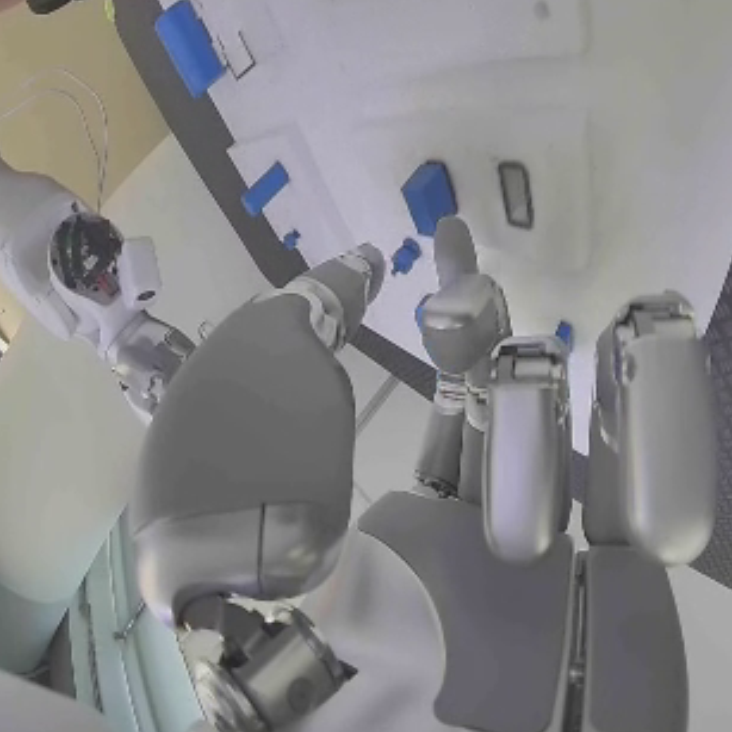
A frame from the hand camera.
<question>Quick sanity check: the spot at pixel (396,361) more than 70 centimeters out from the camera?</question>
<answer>No</answer>
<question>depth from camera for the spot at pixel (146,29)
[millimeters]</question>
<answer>The spot at pixel (146,29) sits about 267 millimeters away.</answer>
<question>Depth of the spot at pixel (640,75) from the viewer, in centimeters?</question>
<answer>Somewhere near 4.8 centimeters.</answer>
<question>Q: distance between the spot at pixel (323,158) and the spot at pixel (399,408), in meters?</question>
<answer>I get 1.113 meters.</answer>
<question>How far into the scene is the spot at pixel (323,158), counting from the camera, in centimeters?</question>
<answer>That's 18.5 centimeters.</answer>
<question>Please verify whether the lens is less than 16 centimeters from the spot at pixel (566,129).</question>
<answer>Yes</answer>
